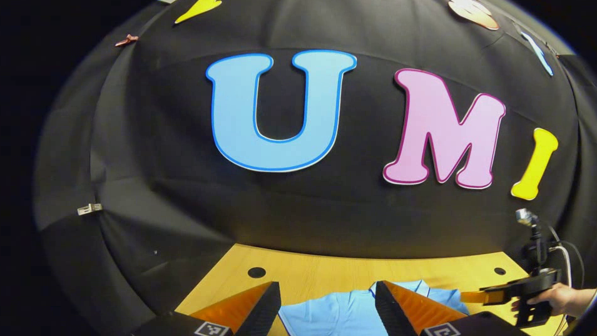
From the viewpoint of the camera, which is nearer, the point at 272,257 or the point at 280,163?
the point at 280,163

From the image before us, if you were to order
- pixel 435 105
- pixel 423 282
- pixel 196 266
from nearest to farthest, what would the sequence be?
pixel 435 105
pixel 423 282
pixel 196 266

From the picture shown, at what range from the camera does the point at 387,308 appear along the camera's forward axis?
3.44 inches

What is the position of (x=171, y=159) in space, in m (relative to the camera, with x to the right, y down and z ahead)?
(-0.358, -0.042, 0.482)

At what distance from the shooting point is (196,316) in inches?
2.76

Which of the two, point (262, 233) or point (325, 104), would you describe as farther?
point (262, 233)

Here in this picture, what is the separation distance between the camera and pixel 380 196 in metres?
0.435

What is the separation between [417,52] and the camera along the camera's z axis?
0.315 meters

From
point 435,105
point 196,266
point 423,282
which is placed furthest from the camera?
point 196,266

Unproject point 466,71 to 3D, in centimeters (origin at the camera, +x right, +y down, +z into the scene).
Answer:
(37.7, -29.4, 29.8)

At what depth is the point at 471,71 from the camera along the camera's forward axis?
0.964ft

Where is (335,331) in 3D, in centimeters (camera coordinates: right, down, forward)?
(5.7, 37.2, 26.8)

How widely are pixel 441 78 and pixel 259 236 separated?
2.221 feet

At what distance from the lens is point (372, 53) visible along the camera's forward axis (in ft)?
1.098

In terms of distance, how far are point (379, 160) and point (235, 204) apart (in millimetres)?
382

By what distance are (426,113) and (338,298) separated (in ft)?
1.747

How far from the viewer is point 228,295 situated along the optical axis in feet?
1.290

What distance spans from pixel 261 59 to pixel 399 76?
0.287 meters

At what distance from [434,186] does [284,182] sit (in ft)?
1.188

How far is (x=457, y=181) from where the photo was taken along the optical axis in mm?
379

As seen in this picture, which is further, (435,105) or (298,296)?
(298,296)

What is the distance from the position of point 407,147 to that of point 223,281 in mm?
607

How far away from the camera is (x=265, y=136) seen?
41.9cm
